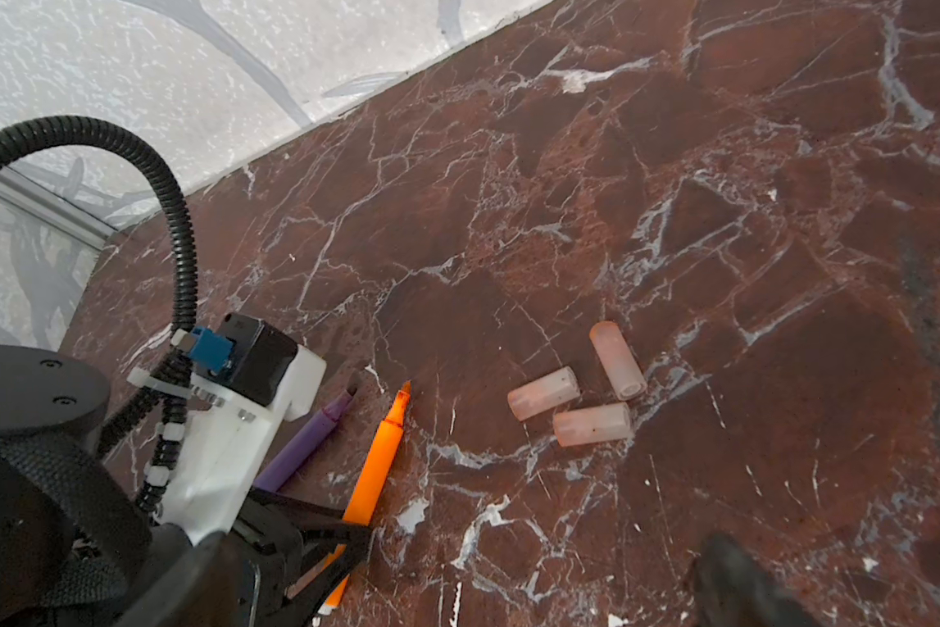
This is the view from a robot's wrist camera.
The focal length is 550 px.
If every pixel's x is replaced by image width minus x, does the orange pen at (376, 468) then sit to the left or right of the pale pink pen cap at (628, 383)?
Right
Moving sideways at a steady speed, the purple pen at (300, 447) would exit the picture quickest by heading which way, right or left?
Left
To separate the orange pen at (376, 468) from the pale pink pen cap at (628, 383) by inserting the gripper between them, on which side of the pale pink pen cap at (628, 383) does it enter in the image, right or left?
Left
In which direction, left or right, would the purple pen at (300, 447) travel across the frame if it were brought toward the middle?
Right
